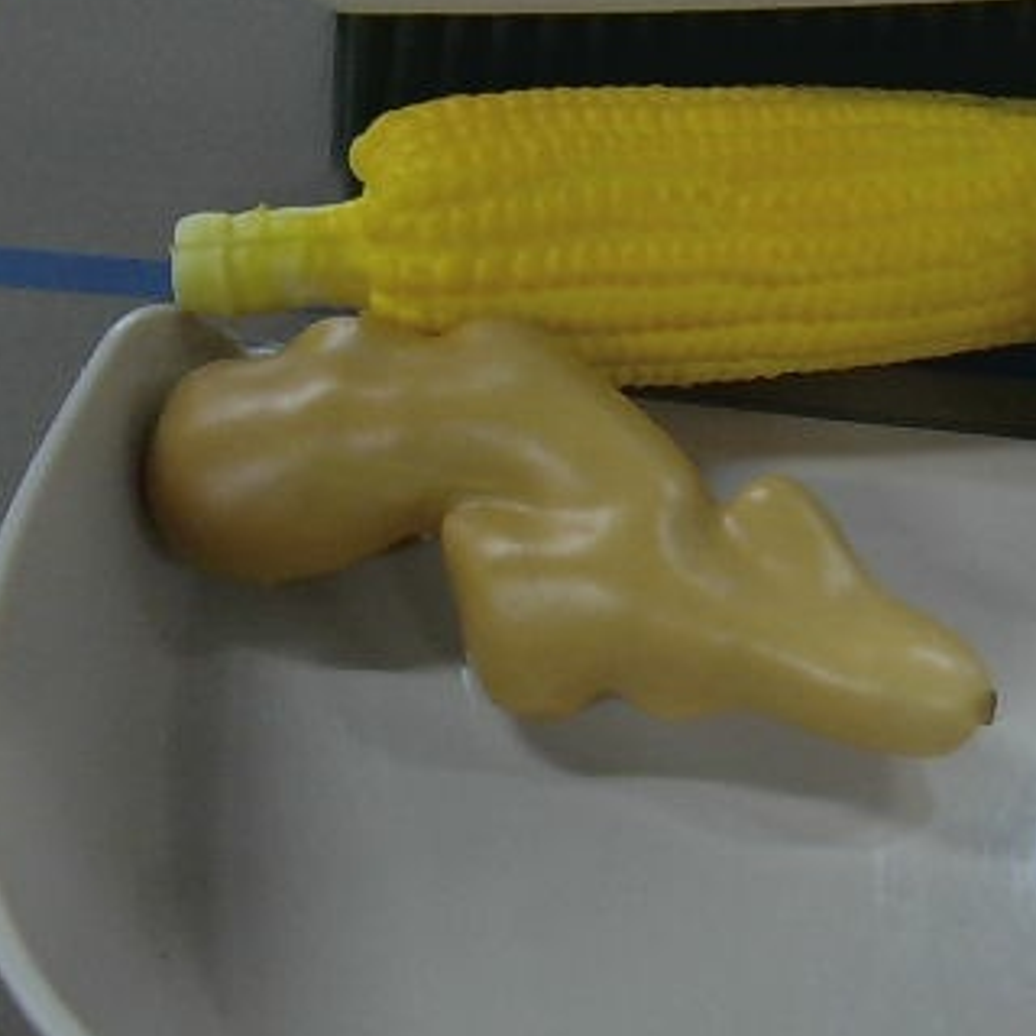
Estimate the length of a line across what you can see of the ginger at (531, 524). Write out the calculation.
Physical size ≈ 12.7 cm
Edges: (199, 370), (972, 728)
Apparent size = √((972 − 199)² + (728 − 370)²) = 852 px
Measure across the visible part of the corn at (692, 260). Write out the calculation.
Physical size ≈ 4.6 cm
Edges: (692, 89), (692, 380)
Apparent size = 380 − 89 = 291 px
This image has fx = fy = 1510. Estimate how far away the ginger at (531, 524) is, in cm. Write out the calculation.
Depth = focal length × physical size / apparent size = 1510 × 12.7 / 852 = 22.5 cm
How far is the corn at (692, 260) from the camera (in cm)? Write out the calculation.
Depth = focal length × physical size / apparent size = 1510 × 4.6 / 291 = 23.9 cm
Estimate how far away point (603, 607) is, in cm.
21.1
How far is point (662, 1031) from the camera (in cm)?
21.1
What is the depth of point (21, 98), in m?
0.315
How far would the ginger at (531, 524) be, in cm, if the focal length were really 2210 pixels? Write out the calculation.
Depth = focal length × physical size / apparent size = 2210 × 12.7 / 852 = 32.9 cm
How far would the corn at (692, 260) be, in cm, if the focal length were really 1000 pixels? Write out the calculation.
Depth = focal length × physical size / apparent size = 1000 × 4.6 / 291 = 15.8 cm
